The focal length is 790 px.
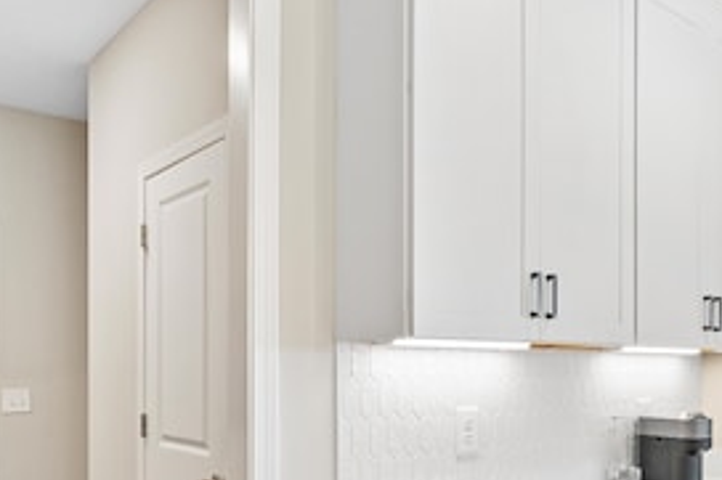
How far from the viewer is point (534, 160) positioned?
2.02m

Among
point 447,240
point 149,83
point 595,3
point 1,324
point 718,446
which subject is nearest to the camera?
point 447,240

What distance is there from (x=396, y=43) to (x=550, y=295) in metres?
0.71

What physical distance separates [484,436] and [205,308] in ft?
3.69

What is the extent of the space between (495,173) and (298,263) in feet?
1.71

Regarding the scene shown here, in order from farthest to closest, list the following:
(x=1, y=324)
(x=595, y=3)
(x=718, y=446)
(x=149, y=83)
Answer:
1. (x=1, y=324)
2. (x=149, y=83)
3. (x=718, y=446)
4. (x=595, y=3)

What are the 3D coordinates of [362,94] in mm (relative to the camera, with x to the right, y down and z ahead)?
(22, -336, 1993)

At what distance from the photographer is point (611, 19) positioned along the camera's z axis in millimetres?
2253

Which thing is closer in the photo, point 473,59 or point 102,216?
point 473,59

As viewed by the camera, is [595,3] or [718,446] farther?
[718,446]

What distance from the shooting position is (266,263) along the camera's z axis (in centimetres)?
193

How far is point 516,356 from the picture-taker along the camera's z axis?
7.74 ft

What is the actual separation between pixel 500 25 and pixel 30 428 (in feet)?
12.7

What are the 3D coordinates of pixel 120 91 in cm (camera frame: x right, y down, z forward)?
(-96, -59, 379)

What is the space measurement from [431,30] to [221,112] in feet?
3.84

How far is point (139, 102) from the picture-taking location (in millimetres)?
3585

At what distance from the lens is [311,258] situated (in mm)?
1998

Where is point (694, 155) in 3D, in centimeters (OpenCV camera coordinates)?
(107, -28, 243)

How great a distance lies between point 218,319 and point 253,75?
3.44ft

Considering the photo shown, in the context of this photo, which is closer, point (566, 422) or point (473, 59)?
point (473, 59)

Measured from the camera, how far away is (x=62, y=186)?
5103 millimetres

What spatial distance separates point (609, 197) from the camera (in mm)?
2176

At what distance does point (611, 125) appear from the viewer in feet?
7.26
